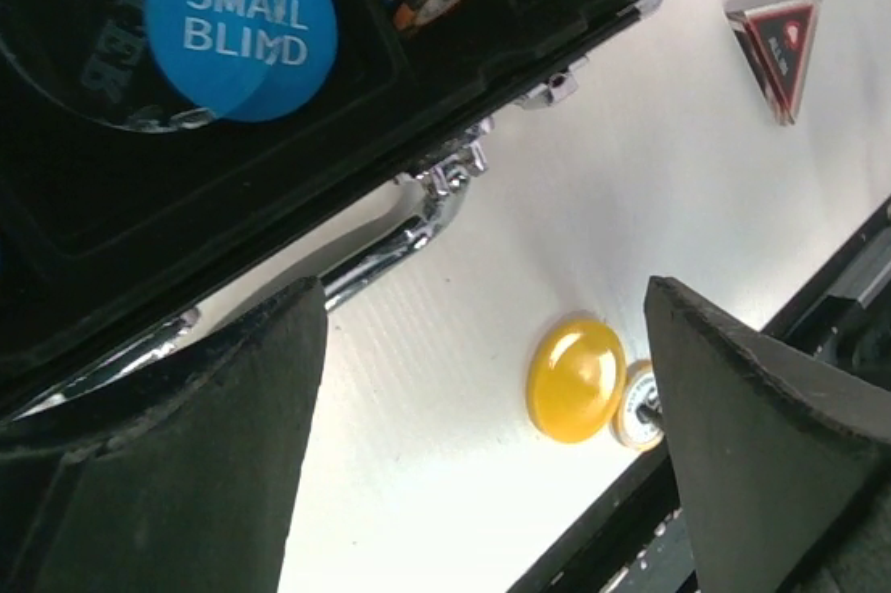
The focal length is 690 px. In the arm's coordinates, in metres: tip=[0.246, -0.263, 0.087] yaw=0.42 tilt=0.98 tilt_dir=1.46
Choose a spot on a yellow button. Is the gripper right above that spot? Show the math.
Yellow button: pixel (577, 371)
Where the gripper would land: (330, 250)
Offset right in the image ≈ 0.101 m
Offset up in the image ≈ -0.057 m
Image right, in the arm's axes = (cos(yaw), sin(yaw)) = (cos(0.42), sin(0.42)) = (0.913, 0.408)
Image up, in the arm's axes = (-sin(yaw), cos(yaw)) = (-0.408, 0.913)
Move = offset right · image right + offset up · image up = 0.101 · (0.913, 0.408) + (-0.057) · (-0.408, 0.913) = (0.115, -0.011) m
New position = tip + move = (0.246, -0.263) + (0.115, -0.011) = (0.361, -0.274) m
Length of the move = √(0.115² + (-0.011)²) = 0.116 m
Lined up (within 0.02 m)? 0.116 ≥ 0.02, so no
